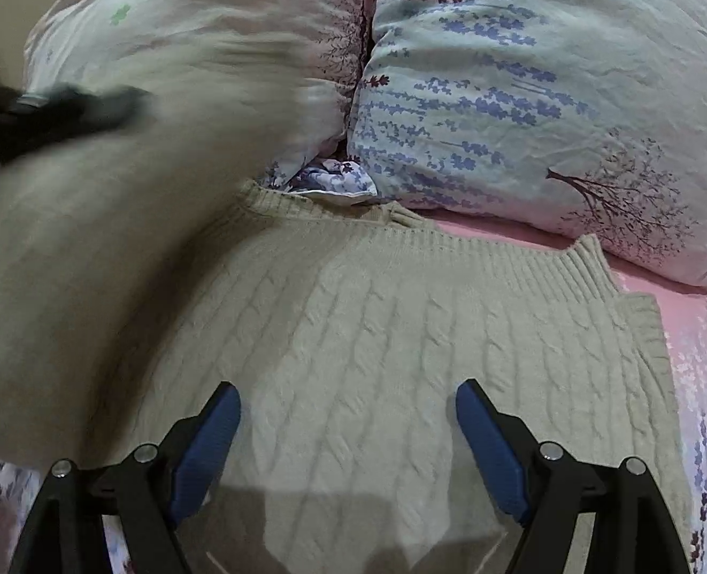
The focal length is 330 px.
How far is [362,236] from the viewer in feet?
0.629

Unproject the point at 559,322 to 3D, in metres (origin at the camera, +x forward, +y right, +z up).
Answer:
(0.138, 0.101, -0.016)

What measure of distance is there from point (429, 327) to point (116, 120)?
14.1cm

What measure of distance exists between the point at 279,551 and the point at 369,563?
0.028 m

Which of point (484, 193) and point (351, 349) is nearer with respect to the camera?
point (351, 349)

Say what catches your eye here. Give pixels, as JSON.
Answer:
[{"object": "cream cable-knit sweater", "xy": [377, 339]}]

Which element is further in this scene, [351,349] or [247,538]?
[351,349]

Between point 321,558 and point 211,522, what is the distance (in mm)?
37

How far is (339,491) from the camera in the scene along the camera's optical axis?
0.296ft

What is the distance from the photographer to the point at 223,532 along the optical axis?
7.7 centimetres

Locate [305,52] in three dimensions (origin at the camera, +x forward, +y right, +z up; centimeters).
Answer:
(20.0, -3.5, 17.8)

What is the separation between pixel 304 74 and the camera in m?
0.214

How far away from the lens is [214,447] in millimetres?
83

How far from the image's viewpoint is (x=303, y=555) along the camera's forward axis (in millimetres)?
75

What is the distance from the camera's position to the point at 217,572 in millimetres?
67

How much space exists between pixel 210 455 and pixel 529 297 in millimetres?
157

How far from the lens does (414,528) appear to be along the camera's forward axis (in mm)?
82

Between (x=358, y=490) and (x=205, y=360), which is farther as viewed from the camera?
(x=205, y=360)
